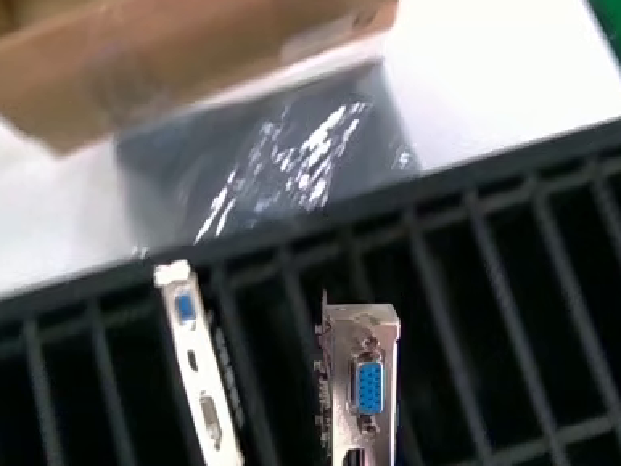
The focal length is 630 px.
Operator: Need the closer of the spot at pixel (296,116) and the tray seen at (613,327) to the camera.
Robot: The tray seen at (613,327)
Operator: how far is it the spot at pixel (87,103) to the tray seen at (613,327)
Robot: 386 mm
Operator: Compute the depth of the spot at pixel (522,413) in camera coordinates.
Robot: 354 mm
